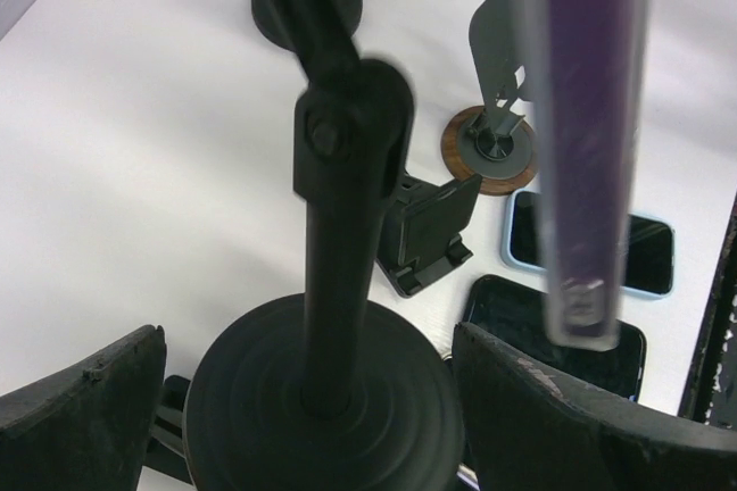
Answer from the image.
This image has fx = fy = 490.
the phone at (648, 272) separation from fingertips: 41 centimetres.
